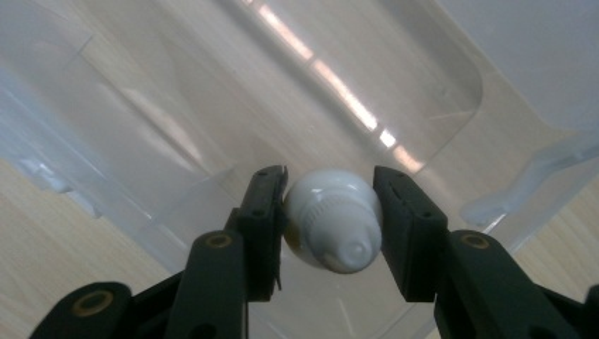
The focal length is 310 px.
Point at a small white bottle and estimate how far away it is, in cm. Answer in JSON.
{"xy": [332, 218], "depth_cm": 7.6}
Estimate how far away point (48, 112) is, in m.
0.198
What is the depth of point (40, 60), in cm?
19.4
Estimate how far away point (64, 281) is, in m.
0.211
